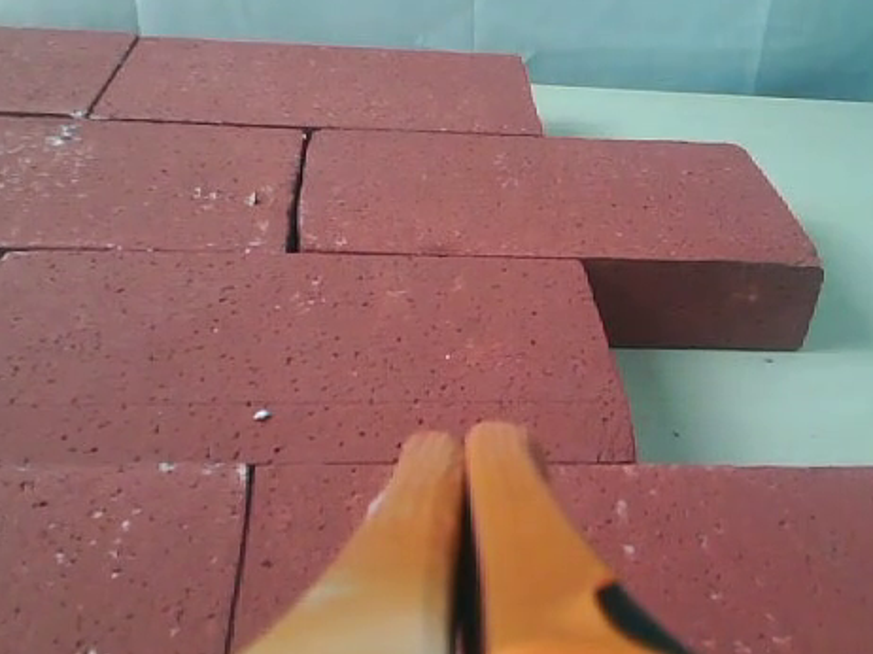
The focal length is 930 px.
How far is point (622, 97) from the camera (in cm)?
68.8
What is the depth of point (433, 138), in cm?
48.9
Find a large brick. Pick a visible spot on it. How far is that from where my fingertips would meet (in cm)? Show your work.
Where the fingertips would meet: at (469, 498), depth ≈ 12.0 cm
Large brick: at (696, 254), depth ≈ 41.5 cm
Forward = object depth - fingertip depth = 41.5 - 12.0 = 29.5 cm
Right of the fingertips ≈ 9.9 cm
Down from the fingertips ≈ -3.0 cm
Distance = √(forward² + right² + down²) = √(29.5² + 9.9² + (-3.0)²) = 31.3 cm
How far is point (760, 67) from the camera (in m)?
0.722
